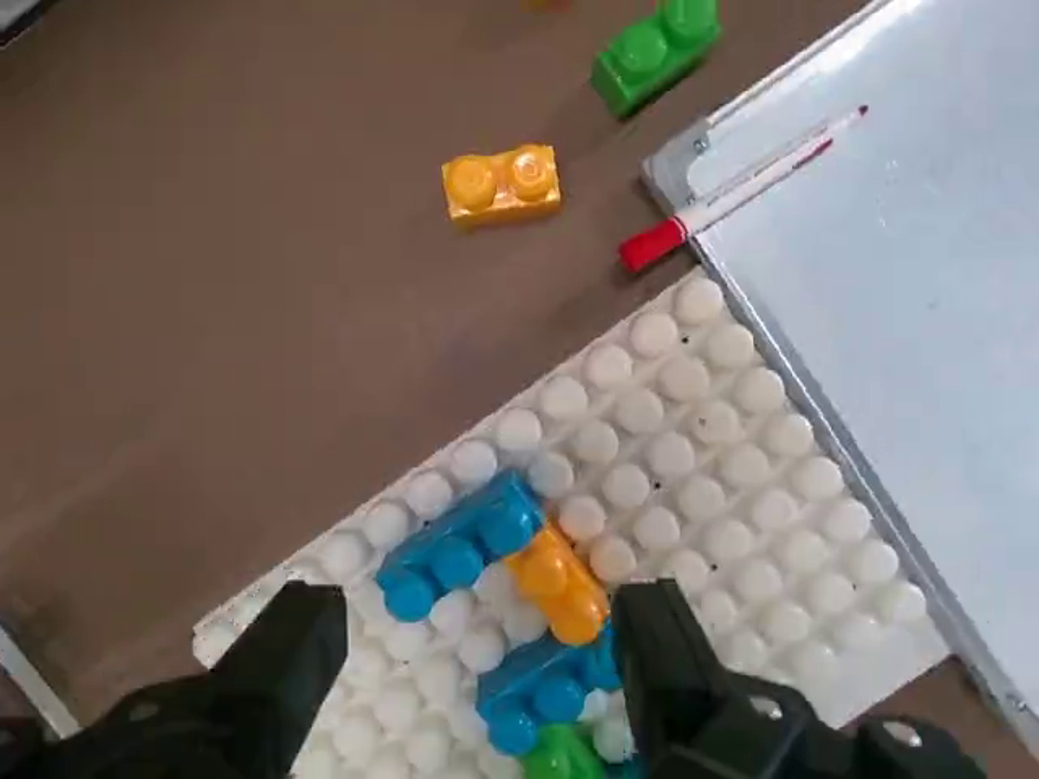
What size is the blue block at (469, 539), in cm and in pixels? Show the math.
True span ≈ 9.6 cm
Edges: (385, 600), (533, 494)
Span in pixels = sqrt((533 - 385)^2 + (600 - 494)^2) = 182 px
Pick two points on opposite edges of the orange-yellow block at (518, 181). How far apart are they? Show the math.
True span ≈ 5.9 cm
Edges: (446, 194), (557, 175)
Span in pixels = sqrt((557 - 446)^2 + (194 - 175)^2) = 113 px
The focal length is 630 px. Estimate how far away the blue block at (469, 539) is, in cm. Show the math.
Distance = focal length * true span / span in pixels = 630 * 9.6 / 182 = 33.2 cm
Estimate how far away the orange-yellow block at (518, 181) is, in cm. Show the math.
Distance = focal length * true span / span in pixels = 630 * 5.9 / 113 = 32.9 cm
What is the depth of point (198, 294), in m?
0.387
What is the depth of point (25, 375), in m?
0.391
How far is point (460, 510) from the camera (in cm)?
35.0
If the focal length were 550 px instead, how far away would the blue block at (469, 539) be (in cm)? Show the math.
Distance = focal length * true span / span in pixels = 550 * 9.6 / 182 = 29.0 cm
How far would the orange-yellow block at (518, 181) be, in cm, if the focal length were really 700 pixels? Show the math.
Distance = focal length * true span / span in pixels = 700 * 5.9 / 113 = 36.5 cm
